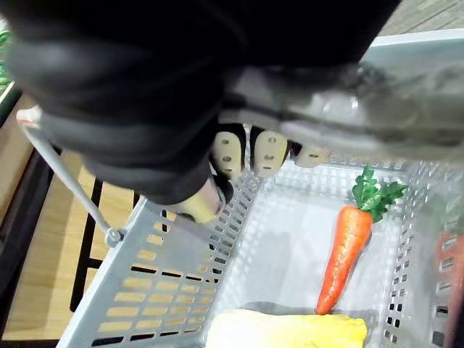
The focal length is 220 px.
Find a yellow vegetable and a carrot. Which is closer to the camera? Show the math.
Yellow vegetable: pixel (320, 333), depth ≈ 22.5 cm
Carrot: pixel (355, 221), depth ≈ 27.3 cm
Compare the depths: 22.5 < 27.3
Closer: yellow vegetable
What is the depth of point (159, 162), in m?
0.064
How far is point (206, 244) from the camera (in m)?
0.293
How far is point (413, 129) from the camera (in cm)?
5.2
